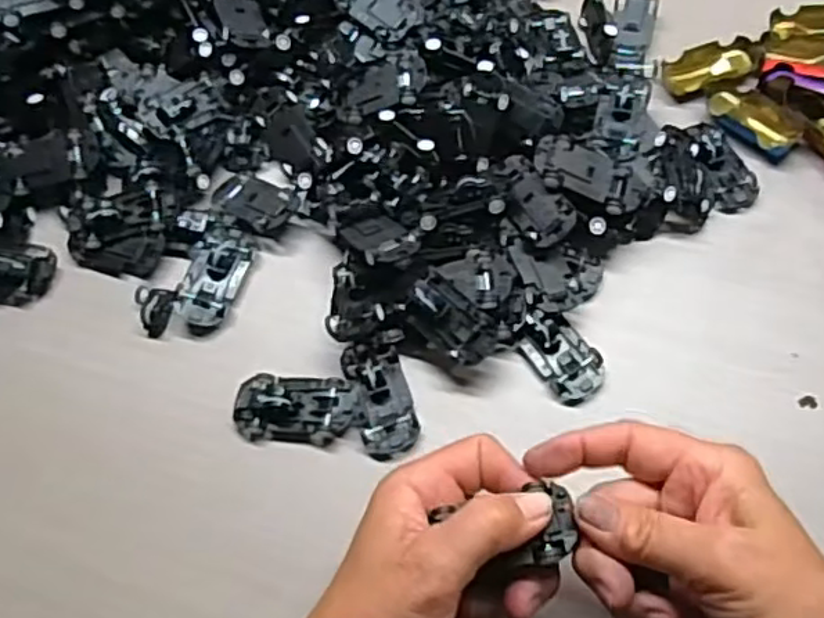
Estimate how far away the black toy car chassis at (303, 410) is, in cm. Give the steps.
Endpoints: (233, 406), (359, 414)
Real size ~ 6.7 cm
Size in pixels = sqrt((359 - 233)**2 + (414 - 406)**2) = 126 px
Focal length ~ 780 px
Distance from the camera = focal length * real size / size in pixels = 780 * 6.7 / 126 = 41.5 cm
